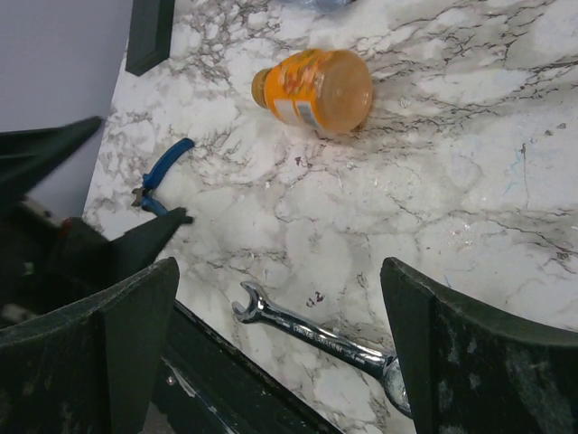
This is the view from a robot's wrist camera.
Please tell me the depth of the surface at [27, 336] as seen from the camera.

About 7.2 centimeters.

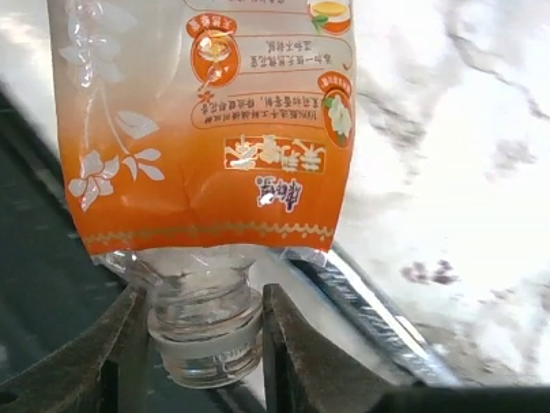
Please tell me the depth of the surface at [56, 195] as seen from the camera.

About 20.8 centimeters.

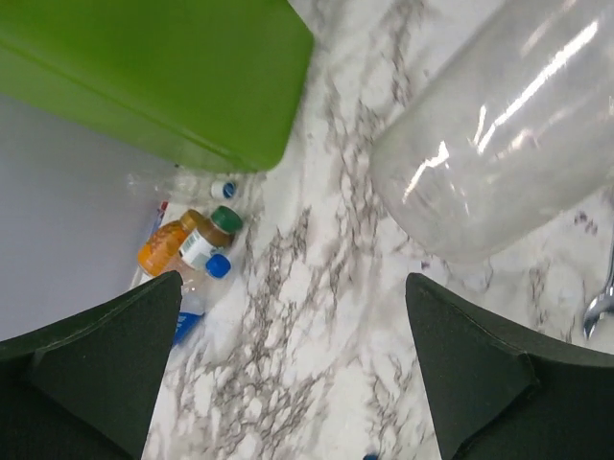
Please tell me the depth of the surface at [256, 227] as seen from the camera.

About 53.2 centimeters.

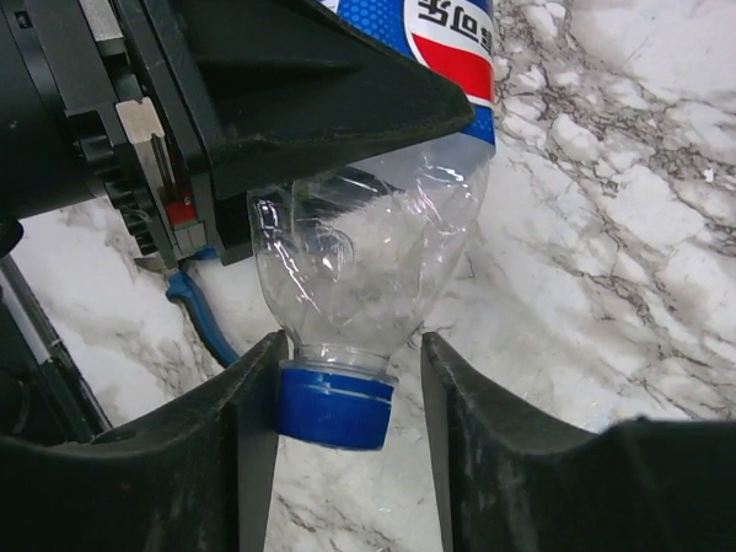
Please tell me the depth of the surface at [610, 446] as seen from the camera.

About 3.9 centimeters.

